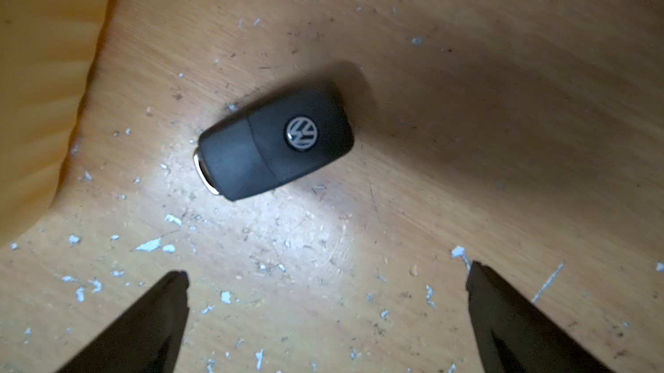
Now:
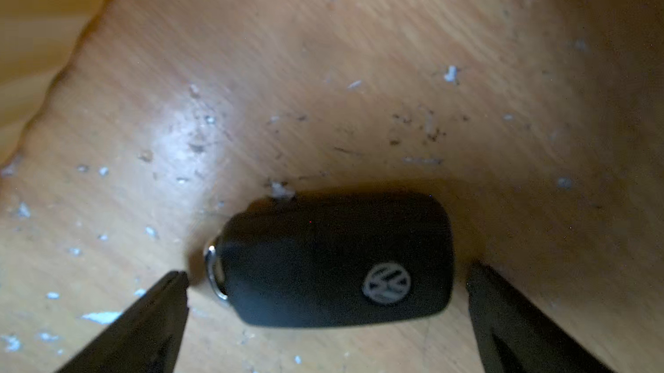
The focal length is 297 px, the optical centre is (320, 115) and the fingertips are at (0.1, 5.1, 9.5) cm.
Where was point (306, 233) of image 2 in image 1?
[243, 117]
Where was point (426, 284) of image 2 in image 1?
[328, 125]
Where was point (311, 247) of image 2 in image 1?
[247, 125]
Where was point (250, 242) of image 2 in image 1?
[213, 134]
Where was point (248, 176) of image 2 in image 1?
[213, 106]
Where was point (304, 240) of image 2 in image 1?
[242, 122]
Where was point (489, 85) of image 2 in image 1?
out of view
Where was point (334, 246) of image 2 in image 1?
[261, 118]
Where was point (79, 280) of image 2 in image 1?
[129, 219]
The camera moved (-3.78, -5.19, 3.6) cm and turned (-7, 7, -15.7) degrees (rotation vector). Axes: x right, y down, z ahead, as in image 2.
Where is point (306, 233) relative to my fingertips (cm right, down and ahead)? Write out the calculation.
In image 1: (243, 117)
Lens distortion: small
With the camera's turn undone = (243, 117) rotated by (7, -7, 15.7) degrees = (210, 53)
Parallax in y = 53 - 233 = -180 px
Pixels from centre = 53 - 115 = -62 px
Depth = (focal length · move down - pixels from centre · move ahead) / parallax = (297 · (-5.19) - (-62) · 3.6) / (-180) = (-1541.43 - (-223.2)) / (-180) = -1318.23 / (-180) = 7.3 cm
Right of the camera ≈ -0.3 cm
Down from the camera ≈ 2.7 cm
Offset = (right, down, depth) - fingertips = (-0.3, 2.7, 7.3) - (0.1, 5.1, 9.5) = (-0.4, -2.4, -2.2) cm
Between the fingers? no
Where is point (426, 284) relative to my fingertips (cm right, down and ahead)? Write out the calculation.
In image 1: (328, 125)
Lens distortion: small
With the camera's turn undone = (328, 125) rotated by (7, -7, 15.7) degrees = (294, 86)
Parallax in y = 86 - 284 = -198 px
Pixels from centre = 86 - 115 = -29 px
Depth = (focal length · move down - pixels from centre · move ahead) / parallax = (297 · (-5.19) - (-29) · 3.6) / (-198) = (-1541.43 - (-104.4)) / (-198) = -1437.03 / (-198) = 7.3 cm
Right of the camera ≈ 2.6 cm
Down from the camera ≈ 3.9 cm
Offset = (right, down, depth) - fingertips = (2.6, 3.9, 7.3) - (0.1, 5.1, 9.5) = (2.5, -1.2, -2.2) cm
Between the fingers? no
